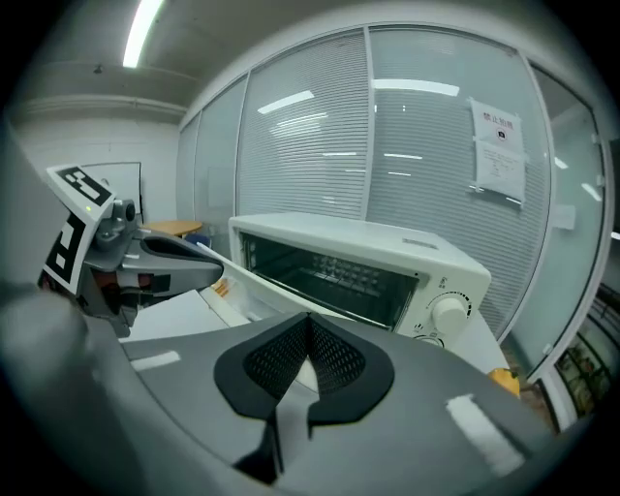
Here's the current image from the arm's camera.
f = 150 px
**What's the camera depth reading for the point at x=228, y=215?**
Around 50.6 in

**Where along the depth axis is the oven near x=387, y=254, counting from the camera?**
Around 5.6 in

**Calculate the distance from the point at x=398, y=167 to the oven near x=387, y=254.**
Around 26.4 in

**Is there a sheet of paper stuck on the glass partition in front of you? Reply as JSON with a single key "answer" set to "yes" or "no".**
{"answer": "yes"}

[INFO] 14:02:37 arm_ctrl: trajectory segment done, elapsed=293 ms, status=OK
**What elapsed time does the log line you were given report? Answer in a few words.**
293 ms

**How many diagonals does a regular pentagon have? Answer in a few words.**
Five diagonals

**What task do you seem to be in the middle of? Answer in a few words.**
Working with a toaster oven

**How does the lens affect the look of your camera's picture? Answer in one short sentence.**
The picture has strong fisheye distortion, with dark corners.

**distance camera the point at x=352, y=158**
Around 26.9 in

